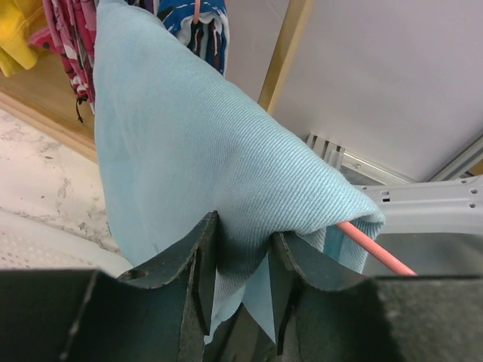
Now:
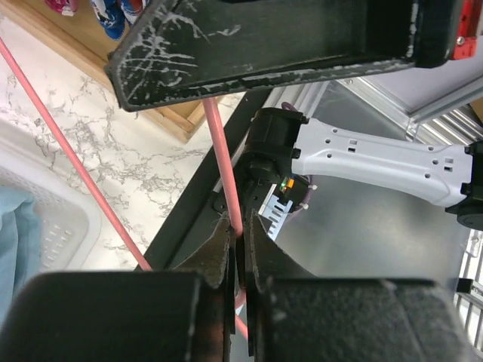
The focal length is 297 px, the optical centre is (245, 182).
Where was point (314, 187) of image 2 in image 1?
hidden
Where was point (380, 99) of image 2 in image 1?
[390, 178]
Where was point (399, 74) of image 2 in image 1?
[400, 153]
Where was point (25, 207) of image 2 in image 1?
hidden
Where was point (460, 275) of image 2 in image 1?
out of view
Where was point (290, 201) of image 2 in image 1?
hidden
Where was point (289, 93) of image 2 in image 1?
hidden
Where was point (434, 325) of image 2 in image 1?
on the gripper
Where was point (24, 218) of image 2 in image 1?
hidden
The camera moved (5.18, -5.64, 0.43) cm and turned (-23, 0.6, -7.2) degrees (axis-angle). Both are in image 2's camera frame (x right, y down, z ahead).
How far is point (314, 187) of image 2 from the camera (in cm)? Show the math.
Same point in image 1: hidden, so can't triangulate
Depth by eye ≈ 51.4 cm
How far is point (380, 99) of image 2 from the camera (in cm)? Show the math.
Same point in image 1: (390, 178)
Lens distortion: small
Without the rotation = (390, 178) rotated by (23, -0.6, 7.2) degrees = (405, 72)
Disparity in y = 72 - 99 = -27 px
Pixels from centre = 72 - 182 = -110 px
Depth = (focal length * move down - pixels from centre * move ahead) / disparity = (297 * (-5.64) - (-110) * 0.43) / (-27) = (-1675.08 - (-47.3)) / (-27) = -1627.78 / (-27) = 60.3 cm
